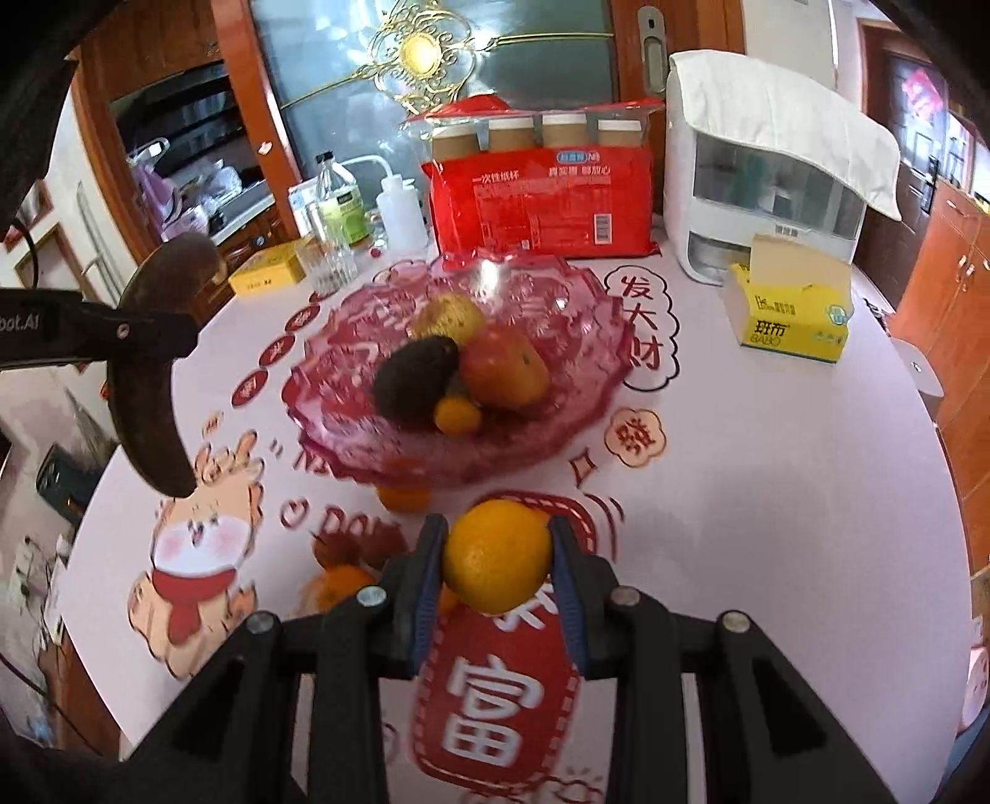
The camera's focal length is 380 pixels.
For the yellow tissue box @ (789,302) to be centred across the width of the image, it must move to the left.
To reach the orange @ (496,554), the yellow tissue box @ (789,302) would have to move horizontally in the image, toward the left.
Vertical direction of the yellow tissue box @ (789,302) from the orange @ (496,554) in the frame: up
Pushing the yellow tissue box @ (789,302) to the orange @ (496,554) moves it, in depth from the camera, closer
